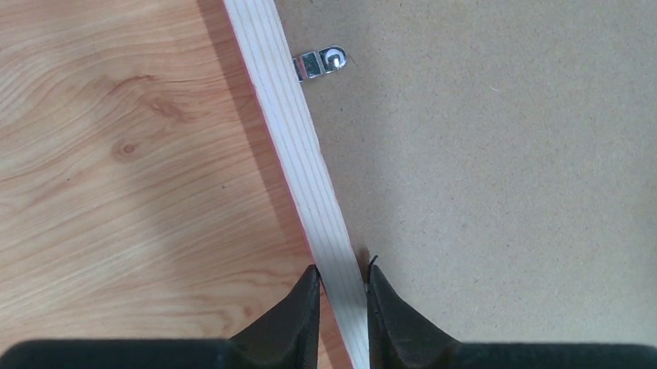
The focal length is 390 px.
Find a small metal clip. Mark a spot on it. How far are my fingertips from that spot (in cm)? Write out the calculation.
Where the fingertips would meet: at (345, 271), depth: about 14.9 cm
Small metal clip: at (315, 64), depth: about 12.9 cm
Ahead = object depth - fingertip depth = 12.9 - 14.9 = -2.0 cm
Right of the fingertips: about -1.0 cm
Down from the fingertips: about -7.0 cm
Straight-line distance = sqrt(ahead^2 + right^2 + down^2) = sqrt((-2.0)^2 + (-1.0)^2 + (-7.0)^2) = 7.3 cm
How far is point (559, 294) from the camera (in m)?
0.178
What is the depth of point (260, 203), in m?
0.145
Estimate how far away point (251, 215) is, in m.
0.146
